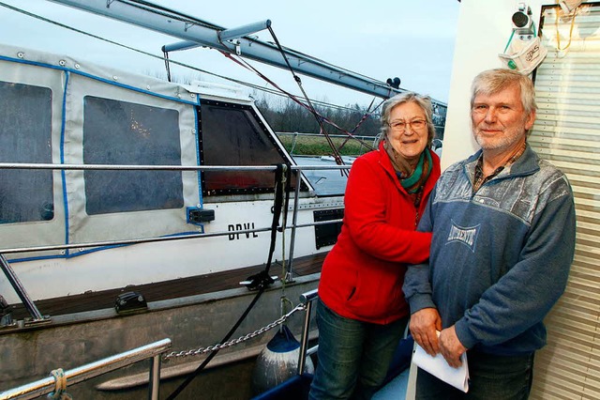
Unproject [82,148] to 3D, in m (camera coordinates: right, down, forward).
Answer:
(-1.77, -0.42, 3.59)

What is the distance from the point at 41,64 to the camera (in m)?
3.37

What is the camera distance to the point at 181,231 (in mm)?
4070

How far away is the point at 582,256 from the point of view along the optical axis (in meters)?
1.69

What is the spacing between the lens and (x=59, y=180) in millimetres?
3445

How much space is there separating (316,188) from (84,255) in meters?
2.99

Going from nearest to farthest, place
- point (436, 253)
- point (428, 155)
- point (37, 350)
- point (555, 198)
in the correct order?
1. point (555, 198)
2. point (436, 253)
3. point (428, 155)
4. point (37, 350)

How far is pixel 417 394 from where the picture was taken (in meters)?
1.83

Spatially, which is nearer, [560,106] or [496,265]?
[496,265]

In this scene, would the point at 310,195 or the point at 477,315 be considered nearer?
the point at 477,315

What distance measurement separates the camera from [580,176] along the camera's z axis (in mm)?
1688

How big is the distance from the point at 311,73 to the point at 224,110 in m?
1.64

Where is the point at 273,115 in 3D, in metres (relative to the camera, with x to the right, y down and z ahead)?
(-0.55, -1.72, 9.06)

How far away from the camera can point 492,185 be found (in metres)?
1.52

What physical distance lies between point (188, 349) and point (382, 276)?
1916 mm

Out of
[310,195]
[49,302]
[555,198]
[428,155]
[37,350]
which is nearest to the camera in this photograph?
[555,198]

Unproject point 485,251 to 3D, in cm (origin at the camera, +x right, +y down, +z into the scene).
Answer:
(61, 17, 146)

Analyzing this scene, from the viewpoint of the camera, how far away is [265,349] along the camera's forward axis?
323cm

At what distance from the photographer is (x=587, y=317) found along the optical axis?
66.7 inches

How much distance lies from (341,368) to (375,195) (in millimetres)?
816

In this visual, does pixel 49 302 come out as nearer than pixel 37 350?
No

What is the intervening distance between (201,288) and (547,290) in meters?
2.80

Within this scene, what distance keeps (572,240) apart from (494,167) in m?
0.35
